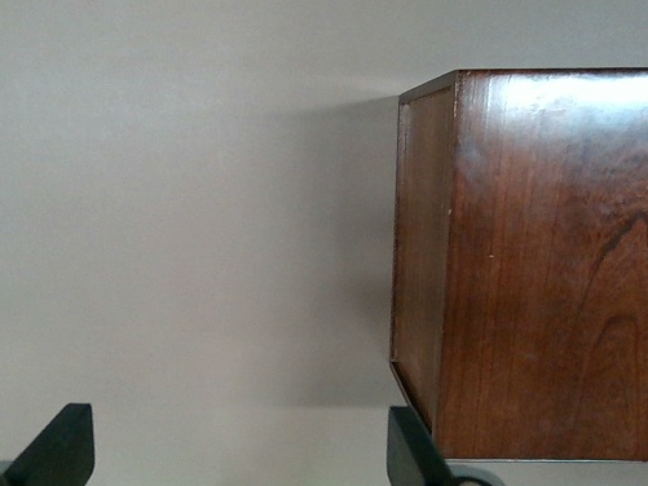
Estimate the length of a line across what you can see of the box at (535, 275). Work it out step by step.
Actual size ≈ 33.9 cm
Edges: (535, 70), (535, 458)
Size in the image = 458 - 70 = 388 px
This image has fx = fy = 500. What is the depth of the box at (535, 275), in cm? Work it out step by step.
Depth = focal length × actual size / size in the image = 500 × 33.9 / 388 = 43.7 cm
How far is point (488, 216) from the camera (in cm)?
41.4
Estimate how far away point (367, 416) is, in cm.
68.3
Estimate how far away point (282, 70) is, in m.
0.600
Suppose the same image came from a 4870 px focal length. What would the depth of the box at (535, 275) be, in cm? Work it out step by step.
Depth = focal length × actual size / size in the image = 4870 × 33.9 / 388 = 425.5 cm
